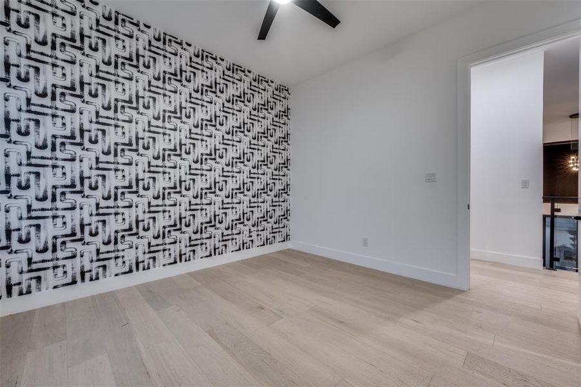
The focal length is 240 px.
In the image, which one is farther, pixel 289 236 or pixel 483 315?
pixel 289 236

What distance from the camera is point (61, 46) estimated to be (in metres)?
2.10

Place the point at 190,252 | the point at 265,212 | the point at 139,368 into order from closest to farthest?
1. the point at 139,368
2. the point at 190,252
3. the point at 265,212

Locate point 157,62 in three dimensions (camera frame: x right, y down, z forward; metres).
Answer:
(-1.47, -1.45, 2.66)

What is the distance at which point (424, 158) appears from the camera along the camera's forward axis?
2670 mm

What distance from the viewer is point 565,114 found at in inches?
214

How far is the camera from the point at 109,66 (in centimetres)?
235

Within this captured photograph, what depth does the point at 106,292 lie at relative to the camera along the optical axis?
7.57ft

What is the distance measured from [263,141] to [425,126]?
2.21 meters

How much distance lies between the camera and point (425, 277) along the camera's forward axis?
8.59ft

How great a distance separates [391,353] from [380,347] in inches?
2.8

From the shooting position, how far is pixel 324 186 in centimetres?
366

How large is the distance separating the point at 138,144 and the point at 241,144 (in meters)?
1.30

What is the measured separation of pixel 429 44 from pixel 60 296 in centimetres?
435

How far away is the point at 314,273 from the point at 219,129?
221cm

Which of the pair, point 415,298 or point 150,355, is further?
point 415,298

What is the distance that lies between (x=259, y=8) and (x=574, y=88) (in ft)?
18.2

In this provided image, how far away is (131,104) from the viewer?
248cm

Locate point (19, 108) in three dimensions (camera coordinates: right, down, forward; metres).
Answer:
(-2.18, -0.68, 1.93)

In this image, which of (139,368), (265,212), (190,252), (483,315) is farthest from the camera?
(265,212)

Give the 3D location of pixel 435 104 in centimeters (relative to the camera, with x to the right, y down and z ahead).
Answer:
(155, -96, 258)

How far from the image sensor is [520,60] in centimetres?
329

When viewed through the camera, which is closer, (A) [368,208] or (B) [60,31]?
(B) [60,31]
